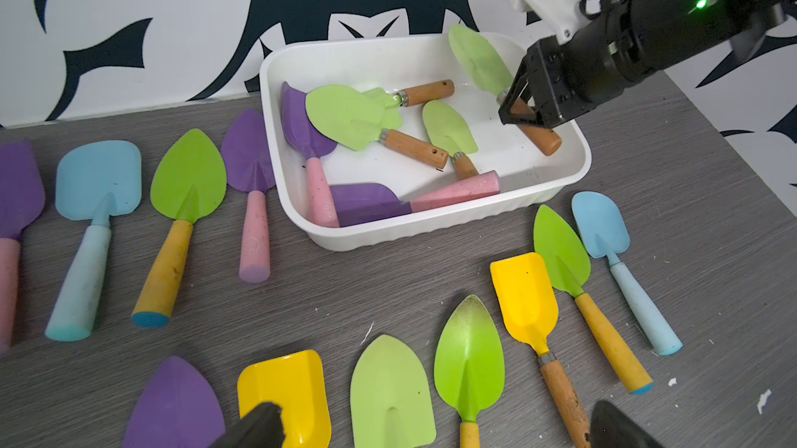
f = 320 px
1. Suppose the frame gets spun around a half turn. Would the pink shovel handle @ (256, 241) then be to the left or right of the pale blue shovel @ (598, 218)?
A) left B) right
B
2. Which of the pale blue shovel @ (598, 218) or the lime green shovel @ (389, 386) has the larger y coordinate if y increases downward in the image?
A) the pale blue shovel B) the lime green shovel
B
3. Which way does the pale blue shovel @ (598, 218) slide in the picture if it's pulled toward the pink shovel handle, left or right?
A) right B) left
B
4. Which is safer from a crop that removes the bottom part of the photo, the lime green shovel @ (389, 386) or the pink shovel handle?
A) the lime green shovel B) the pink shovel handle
B
